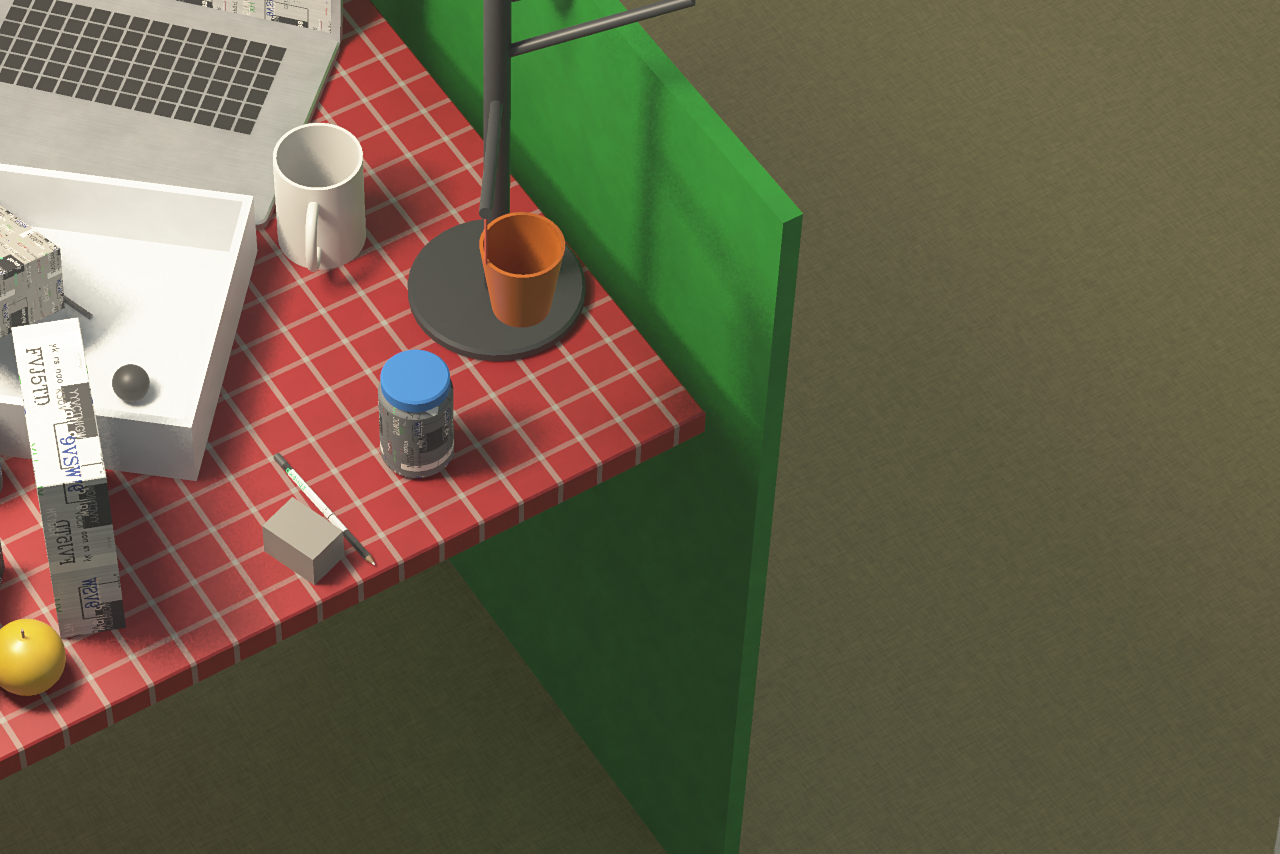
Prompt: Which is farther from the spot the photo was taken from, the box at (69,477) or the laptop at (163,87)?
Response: the laptop

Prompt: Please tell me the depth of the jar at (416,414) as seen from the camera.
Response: about 3.21 m

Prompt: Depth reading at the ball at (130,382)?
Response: about 3.29 m

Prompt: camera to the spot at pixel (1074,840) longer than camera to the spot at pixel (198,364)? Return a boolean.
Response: true

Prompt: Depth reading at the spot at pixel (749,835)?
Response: about 4.14 m

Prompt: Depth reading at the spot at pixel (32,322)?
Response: about 3.27 m

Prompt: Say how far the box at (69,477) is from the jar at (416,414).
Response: about 0.33 m

